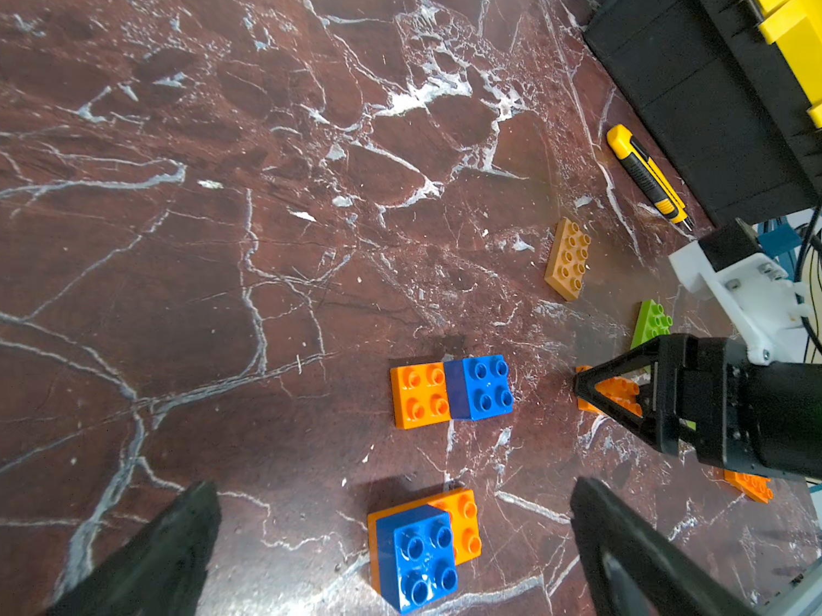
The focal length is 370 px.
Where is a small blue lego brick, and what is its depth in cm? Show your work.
Position in the image: (414, 535)
Edge pixels: (378, 563), (454, 554)
Apparent size = √((454 - 378)² + (563 - 554)²) = 77 px
Physical size ≈ 3.6 cm
Distance = focal length × physical size / apparent size = 370 × 3.6 / 77 = 17.3 cm
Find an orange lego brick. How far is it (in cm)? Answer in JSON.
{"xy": [418, 382], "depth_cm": 20.8}
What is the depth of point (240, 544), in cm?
16.0
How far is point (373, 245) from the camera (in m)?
0.23
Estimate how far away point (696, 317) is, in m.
0.42
